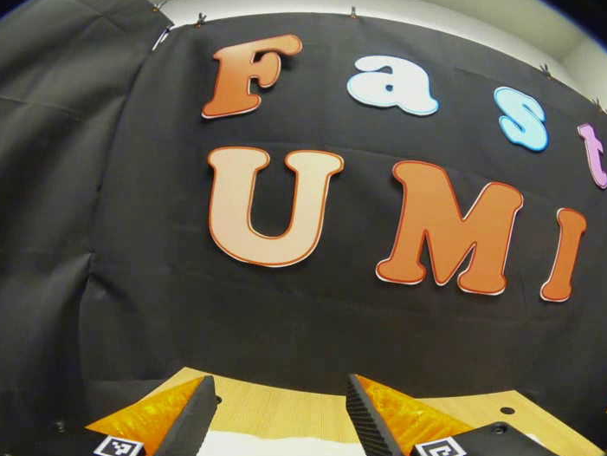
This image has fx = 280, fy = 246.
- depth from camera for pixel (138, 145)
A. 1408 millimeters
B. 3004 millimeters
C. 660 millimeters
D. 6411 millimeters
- C
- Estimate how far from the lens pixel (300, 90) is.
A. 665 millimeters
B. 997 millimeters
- A
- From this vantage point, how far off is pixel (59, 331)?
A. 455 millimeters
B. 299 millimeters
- A
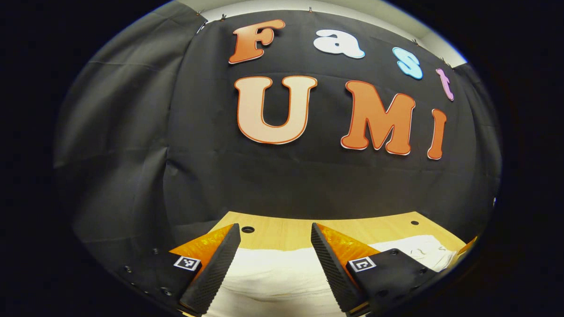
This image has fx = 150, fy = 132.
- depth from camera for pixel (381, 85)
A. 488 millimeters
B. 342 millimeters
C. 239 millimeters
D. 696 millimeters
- A
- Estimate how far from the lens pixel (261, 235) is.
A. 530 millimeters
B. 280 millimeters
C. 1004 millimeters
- A
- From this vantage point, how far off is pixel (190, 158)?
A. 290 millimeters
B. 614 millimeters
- B
